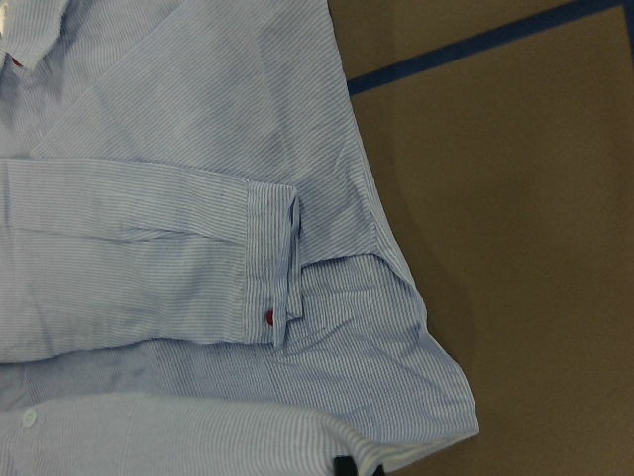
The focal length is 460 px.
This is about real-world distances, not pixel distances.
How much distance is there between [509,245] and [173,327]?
0.260m

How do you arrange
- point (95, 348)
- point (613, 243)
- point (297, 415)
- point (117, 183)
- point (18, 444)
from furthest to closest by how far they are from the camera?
point (95, 348)
point (117, 183)
point (18, 444)
point (613, 243)
point (297, 415)

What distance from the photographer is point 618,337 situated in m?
0.275

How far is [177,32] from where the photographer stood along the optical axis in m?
0.312

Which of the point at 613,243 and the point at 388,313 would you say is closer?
the point at 613,243

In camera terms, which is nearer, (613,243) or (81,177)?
(613,243)

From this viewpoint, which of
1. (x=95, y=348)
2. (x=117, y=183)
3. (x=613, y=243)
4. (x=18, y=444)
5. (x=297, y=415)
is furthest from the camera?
(x=95, y=348)

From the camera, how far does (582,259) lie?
0.273 metres

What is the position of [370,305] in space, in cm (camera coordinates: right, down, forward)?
(3.6, 4.8, 31.6)

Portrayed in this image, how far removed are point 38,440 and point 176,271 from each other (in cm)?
14.1

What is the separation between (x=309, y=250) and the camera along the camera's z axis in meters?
0.323

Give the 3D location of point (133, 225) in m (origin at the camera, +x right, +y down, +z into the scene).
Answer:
(-0.146, -0.009, 0.361)

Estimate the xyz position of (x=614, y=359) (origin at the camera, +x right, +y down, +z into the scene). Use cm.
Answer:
(18.1, 7.5, 27.8)

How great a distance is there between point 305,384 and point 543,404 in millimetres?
162

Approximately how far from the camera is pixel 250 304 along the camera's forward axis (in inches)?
13.63

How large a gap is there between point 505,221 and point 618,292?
7.6cm

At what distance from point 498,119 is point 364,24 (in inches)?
3.99

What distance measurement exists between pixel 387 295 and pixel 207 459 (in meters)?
0.152

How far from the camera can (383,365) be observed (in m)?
0.322

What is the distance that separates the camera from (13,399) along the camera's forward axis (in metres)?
0.452

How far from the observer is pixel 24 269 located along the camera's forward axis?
0.412 m

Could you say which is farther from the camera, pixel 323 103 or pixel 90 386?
pixel 90 386

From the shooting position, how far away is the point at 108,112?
0.340 metres
